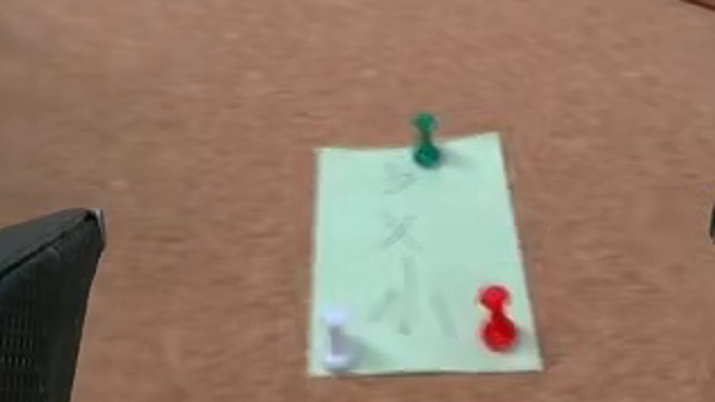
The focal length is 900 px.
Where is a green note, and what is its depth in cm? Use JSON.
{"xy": [414, 256], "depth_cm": 21.9}
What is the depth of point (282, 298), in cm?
21.2
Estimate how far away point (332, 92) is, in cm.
27.2
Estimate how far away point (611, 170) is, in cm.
23.6
